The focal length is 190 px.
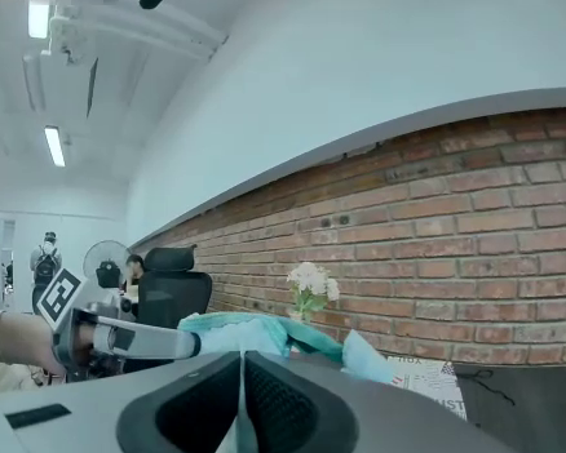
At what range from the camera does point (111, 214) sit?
3.096 m

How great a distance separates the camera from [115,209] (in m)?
3.170

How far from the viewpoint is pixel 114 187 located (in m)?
3.207

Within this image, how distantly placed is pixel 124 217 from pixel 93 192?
2.754 ft

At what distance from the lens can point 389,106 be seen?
1.644 ft

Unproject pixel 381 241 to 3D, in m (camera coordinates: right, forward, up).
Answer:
(0.319, 0.612, -0.043)

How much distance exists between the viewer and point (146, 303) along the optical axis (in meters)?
0.864

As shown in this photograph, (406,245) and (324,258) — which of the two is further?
(324,258)

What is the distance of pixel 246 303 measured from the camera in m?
0.969

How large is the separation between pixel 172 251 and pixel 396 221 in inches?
41.12

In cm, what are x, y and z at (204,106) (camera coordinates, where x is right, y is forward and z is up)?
(-53.7, 127.6, 90.6)

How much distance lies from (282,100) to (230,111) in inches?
15.81

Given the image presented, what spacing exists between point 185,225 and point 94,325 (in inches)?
63.50

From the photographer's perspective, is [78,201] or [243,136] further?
[78,201]

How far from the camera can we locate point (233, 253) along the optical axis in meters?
1.085

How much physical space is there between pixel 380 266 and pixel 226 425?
0.632m

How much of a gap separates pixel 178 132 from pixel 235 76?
86.7 centimetres

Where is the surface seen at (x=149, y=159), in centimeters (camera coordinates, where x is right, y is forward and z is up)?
(-182.5, 231.8, 101.4)

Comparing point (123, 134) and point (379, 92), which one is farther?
point (123, 134)

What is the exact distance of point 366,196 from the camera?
663 mm

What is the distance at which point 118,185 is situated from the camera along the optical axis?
10.720 feet

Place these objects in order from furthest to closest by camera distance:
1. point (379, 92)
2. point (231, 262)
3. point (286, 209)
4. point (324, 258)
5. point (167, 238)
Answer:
point (167, 238)
point (231, 262)
point (286, 209)
point (324, 258)
point (379, 92)

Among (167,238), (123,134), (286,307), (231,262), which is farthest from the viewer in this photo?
(123,134)
